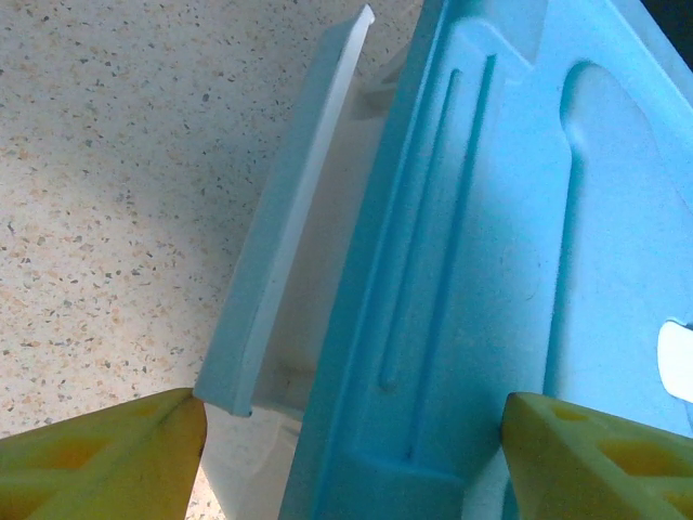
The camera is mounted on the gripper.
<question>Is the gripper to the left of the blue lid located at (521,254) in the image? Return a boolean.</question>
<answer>True</answer>
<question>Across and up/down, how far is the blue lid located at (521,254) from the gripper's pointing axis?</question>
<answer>Right 41 millimetres, up 28 millimetres.</answer>
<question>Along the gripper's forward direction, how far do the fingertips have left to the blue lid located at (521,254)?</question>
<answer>25 millimetres.</answer>
